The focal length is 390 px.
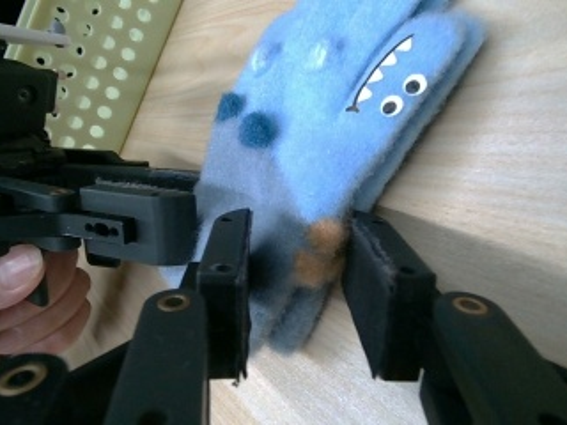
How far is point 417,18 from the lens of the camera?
10.7 cm

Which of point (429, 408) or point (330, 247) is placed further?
point (330, 247)

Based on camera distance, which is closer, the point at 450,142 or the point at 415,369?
the point at 415,369

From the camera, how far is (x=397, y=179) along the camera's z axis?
11.2 centimetres

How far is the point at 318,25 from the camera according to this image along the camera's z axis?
126mm

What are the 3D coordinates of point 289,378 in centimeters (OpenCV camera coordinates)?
(0.2, 5.1, 11.8)

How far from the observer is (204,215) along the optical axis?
0.137 m

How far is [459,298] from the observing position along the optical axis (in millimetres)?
68

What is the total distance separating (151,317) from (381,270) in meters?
0.041

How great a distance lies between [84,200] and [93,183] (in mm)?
49

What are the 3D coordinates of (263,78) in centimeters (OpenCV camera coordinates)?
(-0.7, -4.6, 13.3)

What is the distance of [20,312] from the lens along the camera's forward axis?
0.539ft

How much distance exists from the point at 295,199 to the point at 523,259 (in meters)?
0.057

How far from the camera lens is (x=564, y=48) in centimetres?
9.1

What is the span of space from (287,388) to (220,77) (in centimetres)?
16.1

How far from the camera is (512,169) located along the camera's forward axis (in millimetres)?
91

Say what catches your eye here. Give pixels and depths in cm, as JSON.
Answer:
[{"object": "cuff", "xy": [302, 239], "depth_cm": 10.6}]

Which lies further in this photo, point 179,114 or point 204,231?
point 179,114
